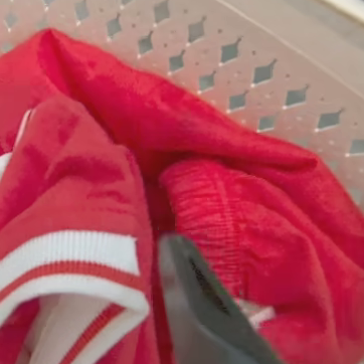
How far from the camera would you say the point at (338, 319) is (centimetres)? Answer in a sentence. The camera is separated from the point at (338, 319) by 15.9 cm.
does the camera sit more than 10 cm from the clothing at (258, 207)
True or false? true
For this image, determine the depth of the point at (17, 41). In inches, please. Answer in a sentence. The point at (17, 41) is at a depth of 7.0 in.
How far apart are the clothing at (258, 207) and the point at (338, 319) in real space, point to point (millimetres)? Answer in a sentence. distance from the clothing at (258, 207) to the point at (338, 319) is roughly 40 mm
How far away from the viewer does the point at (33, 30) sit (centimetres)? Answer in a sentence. The distance from the camera to the point at (33, 30) is 17.5 cm.
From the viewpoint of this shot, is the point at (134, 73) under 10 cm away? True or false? false
